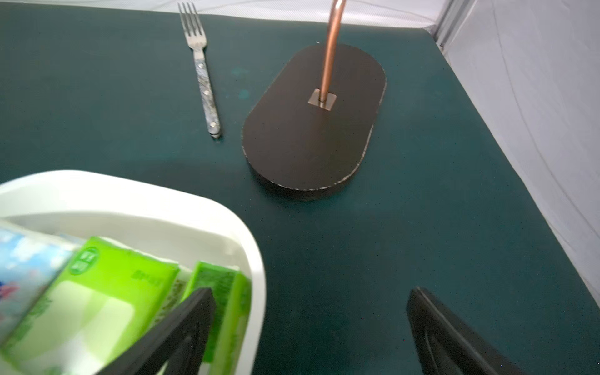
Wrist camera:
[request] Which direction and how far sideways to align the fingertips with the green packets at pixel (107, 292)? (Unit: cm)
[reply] left: 9.8
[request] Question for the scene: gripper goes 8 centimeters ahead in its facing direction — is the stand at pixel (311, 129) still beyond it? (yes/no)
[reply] Yes
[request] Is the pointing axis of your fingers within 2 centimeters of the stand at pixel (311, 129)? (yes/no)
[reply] No
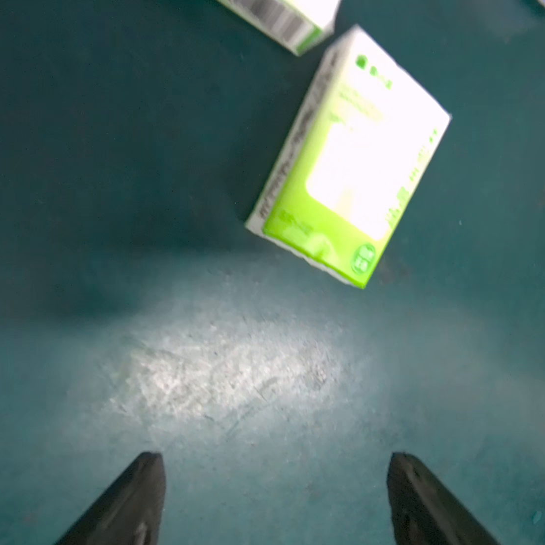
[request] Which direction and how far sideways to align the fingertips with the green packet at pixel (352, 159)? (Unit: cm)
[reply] right: 2.6
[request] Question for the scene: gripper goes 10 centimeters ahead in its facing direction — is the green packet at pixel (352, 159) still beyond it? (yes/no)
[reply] No
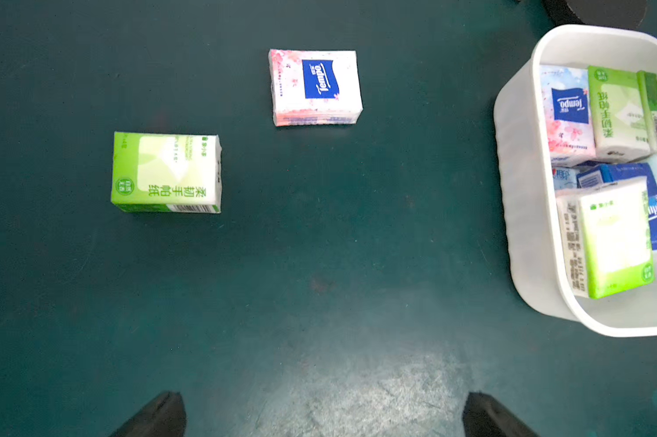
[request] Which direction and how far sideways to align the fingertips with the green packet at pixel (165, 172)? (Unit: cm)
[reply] left: 11.7
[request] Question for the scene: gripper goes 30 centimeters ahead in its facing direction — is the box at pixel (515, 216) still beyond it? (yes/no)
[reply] No
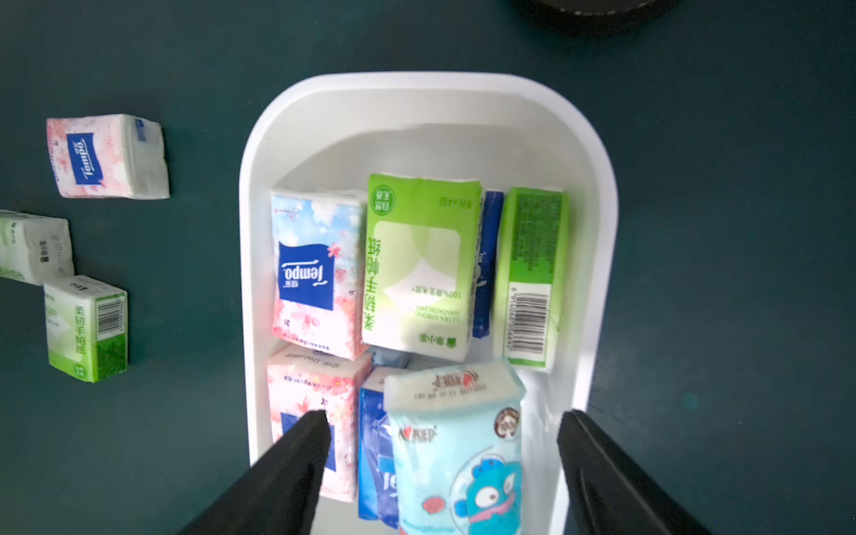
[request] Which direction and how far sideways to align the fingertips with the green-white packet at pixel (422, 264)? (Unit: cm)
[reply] left: 1.0
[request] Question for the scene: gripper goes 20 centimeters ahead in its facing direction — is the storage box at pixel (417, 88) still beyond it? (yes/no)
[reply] No
